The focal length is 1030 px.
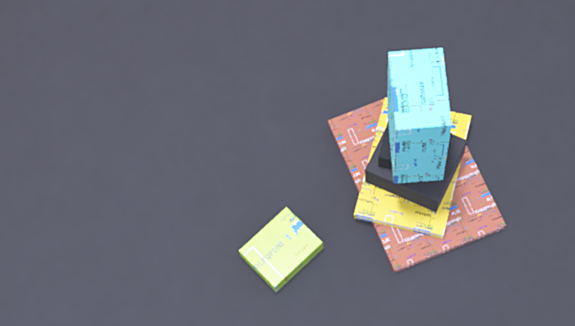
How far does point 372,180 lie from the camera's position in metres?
1.354

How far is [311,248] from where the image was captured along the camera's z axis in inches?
53.03

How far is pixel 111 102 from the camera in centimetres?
148.0

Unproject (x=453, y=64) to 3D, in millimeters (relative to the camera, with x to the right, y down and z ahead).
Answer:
(234, -139, 1459)

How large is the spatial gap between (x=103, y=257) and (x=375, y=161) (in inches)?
15.26

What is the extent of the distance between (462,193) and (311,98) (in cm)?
25.2

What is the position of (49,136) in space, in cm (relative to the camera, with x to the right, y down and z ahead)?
(-33.6, -3.7, 146.8)

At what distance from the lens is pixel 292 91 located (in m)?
1.463

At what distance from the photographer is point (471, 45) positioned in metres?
1.467

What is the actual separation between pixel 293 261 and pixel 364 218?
112 millimetres

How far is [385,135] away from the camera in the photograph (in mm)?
1312

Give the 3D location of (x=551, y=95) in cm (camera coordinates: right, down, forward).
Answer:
(36.6, -9.4, 142.9)

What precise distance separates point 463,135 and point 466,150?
21mm

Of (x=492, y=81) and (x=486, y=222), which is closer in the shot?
(x=486, y=222)

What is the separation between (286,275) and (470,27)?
0.452 meters

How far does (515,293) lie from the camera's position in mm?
1329

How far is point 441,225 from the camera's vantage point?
4.407ft

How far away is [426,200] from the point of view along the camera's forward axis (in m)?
1.326
